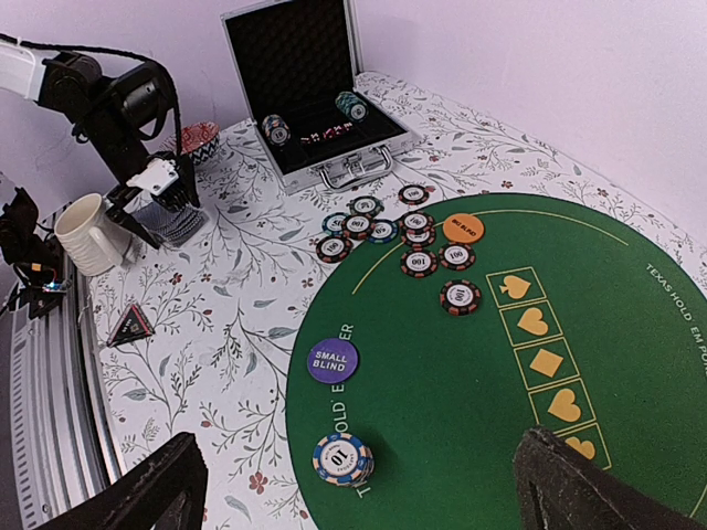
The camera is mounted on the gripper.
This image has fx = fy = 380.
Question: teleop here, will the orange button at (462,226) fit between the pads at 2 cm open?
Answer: no

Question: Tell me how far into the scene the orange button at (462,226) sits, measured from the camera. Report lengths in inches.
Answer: Its depth is about 16.8 in.

